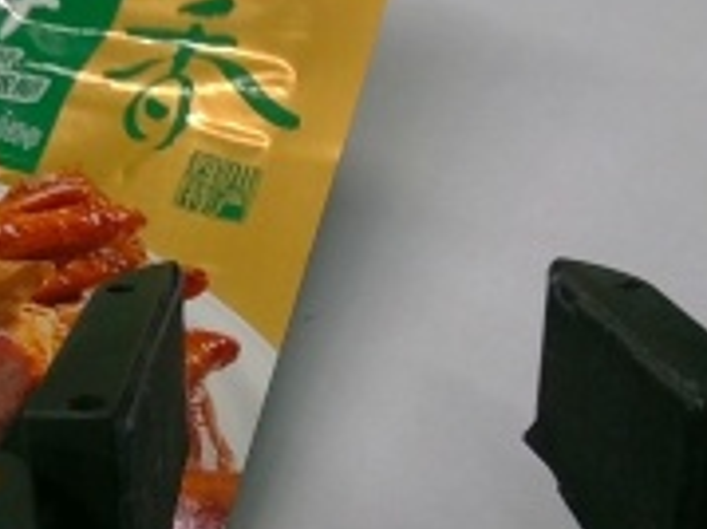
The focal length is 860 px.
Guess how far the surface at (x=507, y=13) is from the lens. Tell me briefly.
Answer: Close to 0.270 meters.
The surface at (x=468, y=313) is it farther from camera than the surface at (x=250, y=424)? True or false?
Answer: True.
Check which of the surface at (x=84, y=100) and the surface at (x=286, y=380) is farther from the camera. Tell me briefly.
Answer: The surface at (x=84, y=100) lies farther out.
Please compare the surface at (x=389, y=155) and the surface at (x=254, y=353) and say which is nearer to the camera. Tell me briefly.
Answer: The surface at (x=254, y=353) sits closer.
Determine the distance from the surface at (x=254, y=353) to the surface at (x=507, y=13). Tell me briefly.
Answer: About 0.157 meters.
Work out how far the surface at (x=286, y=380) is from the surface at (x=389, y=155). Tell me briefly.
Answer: About 0.075 meters.
